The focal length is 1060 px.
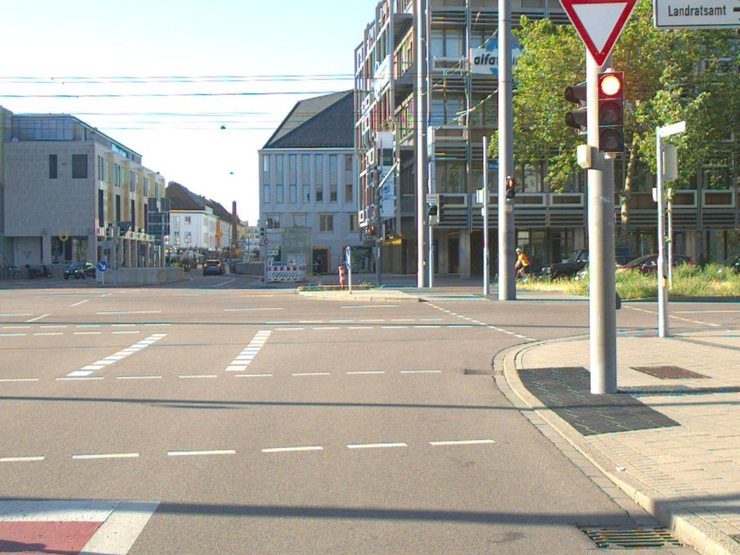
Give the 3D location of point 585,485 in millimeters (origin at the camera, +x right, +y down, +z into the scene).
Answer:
(1450, 1329, 7109)

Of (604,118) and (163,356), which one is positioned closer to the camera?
(163,356)

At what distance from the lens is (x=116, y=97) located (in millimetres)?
36285

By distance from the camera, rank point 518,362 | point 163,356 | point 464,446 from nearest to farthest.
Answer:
point 464,446 < point 518,362 < point 163,356

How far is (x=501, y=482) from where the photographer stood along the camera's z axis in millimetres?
7170

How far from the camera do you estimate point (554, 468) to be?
297 inches

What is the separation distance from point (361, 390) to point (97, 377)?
10.9 feet

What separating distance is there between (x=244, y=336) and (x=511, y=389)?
26.8ft

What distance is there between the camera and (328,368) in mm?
13684

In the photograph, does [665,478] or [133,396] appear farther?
[133,396]

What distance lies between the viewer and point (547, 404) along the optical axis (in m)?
10.6

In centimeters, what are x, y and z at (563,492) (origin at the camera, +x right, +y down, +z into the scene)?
(125, 132, 683)

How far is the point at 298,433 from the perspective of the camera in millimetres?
8879

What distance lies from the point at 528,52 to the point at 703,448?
196 ft

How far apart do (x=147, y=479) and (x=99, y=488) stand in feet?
1.14

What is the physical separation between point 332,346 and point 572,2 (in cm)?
741

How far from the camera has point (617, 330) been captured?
2016 centimetres

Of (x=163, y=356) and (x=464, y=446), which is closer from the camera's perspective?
(x=464, y=446)

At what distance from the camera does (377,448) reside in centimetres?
827

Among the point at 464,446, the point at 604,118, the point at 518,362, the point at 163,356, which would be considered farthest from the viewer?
the point at 604,118

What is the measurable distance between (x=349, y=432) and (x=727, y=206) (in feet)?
212

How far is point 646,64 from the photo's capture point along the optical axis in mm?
55091

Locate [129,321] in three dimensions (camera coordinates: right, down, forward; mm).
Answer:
(-5185, 894, 22879)
